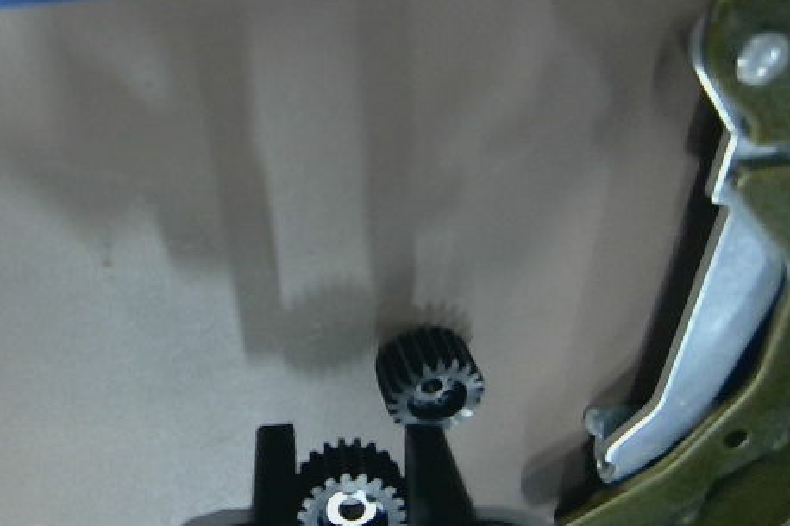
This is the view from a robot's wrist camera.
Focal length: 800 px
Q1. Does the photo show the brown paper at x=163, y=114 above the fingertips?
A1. yes

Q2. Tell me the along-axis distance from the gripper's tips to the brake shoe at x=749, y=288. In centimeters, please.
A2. ~1.0 centimeters

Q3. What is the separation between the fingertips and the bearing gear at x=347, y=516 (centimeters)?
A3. ~0.8 centimeters

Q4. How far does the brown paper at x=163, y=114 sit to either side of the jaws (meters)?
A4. left by 0.034 meters

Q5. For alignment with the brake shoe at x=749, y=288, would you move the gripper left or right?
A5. right

